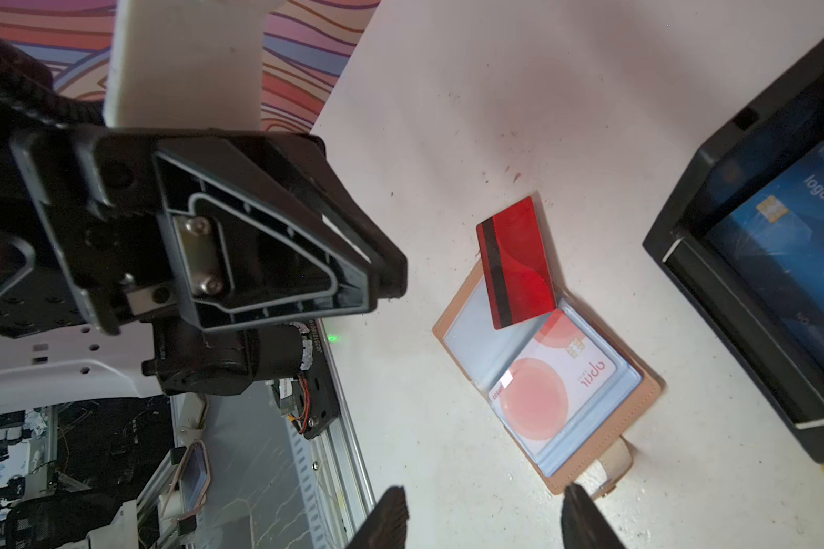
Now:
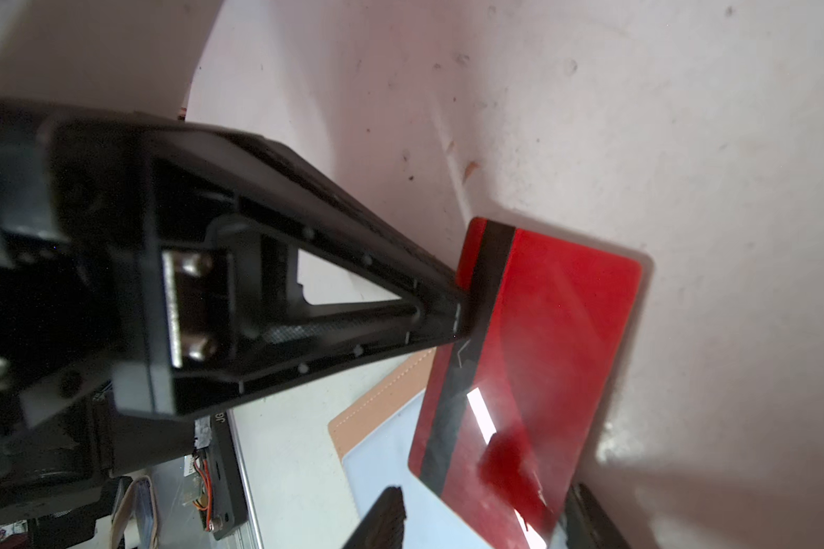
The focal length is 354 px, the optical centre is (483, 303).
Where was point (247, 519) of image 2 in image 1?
[339, 415]
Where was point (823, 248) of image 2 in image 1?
[630, 190]
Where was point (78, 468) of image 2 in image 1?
[243, 363]
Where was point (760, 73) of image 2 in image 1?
[613, 143]
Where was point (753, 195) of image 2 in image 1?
[613, 177]
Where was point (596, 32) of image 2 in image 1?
[567, 129]
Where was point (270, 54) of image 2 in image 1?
[392, 124]
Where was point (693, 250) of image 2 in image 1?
[599, 195]
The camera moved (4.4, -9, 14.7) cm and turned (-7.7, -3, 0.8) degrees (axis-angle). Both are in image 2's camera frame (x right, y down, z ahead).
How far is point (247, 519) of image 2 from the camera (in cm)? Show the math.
In image 1: (339, 415)
Lens distortion: small, but non-square pixels can throw off triangulation
Depth ~ 27.9 cm
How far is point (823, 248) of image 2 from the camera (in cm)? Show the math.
In image 1: (630, 190)
Lens distortion: small
Corrected for the turn = (630, 190) rotated by (7.7, 3, -0.8) degrees = (659, 129)
Parallax in x = 659 - 823 = -164 px
Pixels from centre = 659 - 483 = 176 px
Depth = (focal length * move right - pixels from centre * move ahead) / parallax = (354 * 4.4 - 176 * 14.7) / (-164) = (1557.6 - 2587.2) / (-164) = -1029.6 / (-164) = 6.3 cm
